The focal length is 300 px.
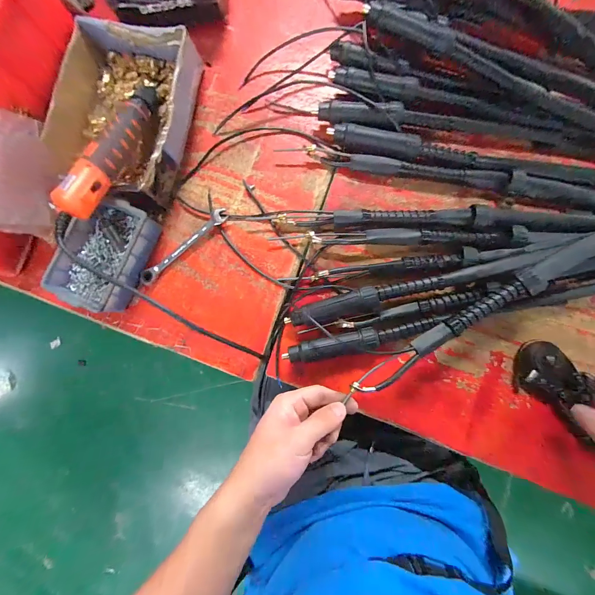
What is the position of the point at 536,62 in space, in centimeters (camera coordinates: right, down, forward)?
(29.8, -29.3, 36.9)

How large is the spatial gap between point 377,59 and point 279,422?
0.468 m

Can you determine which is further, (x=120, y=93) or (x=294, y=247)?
(x=120, y=93)

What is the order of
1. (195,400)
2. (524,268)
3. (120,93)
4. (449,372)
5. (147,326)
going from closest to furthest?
(524,268)
(449,372)
(147,326)
(120,93)
(195,400)

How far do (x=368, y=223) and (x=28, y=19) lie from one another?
0.503 m

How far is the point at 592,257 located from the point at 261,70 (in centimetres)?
51.8

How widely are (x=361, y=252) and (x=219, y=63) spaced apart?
377 millimetres

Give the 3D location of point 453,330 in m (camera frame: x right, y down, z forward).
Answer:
(0.170, 0.036, 0.323)

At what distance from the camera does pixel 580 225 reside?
0.349 metres

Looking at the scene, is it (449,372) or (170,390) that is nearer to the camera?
(449,372)

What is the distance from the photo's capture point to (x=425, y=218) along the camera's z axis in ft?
1.231

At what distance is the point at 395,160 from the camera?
392 millimetres

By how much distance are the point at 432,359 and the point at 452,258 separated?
0.127 m

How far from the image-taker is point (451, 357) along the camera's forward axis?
37.3 centimetres

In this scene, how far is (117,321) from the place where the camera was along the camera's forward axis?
42.5 centimetres

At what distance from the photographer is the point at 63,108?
42.2 cm

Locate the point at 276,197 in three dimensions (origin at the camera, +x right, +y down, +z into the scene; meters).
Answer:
(-0.030, -0.143, 0.422)

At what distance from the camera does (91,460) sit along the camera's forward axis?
164.7 cm

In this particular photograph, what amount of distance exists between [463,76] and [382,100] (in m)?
0.102

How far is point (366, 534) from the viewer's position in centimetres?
37.2

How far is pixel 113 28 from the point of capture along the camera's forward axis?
414 mm

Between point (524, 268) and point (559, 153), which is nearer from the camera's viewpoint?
point (524, 268)

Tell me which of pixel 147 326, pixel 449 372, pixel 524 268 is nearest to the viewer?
pixel 524 268
